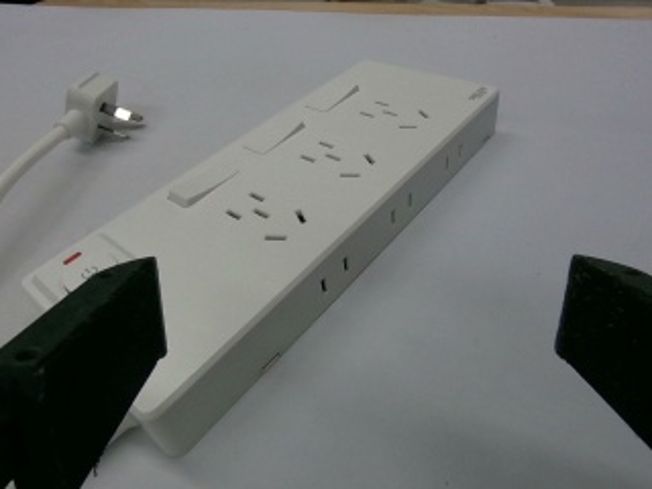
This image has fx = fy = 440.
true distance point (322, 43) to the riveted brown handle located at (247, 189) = Not in frame
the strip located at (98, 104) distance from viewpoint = 256 millimeters
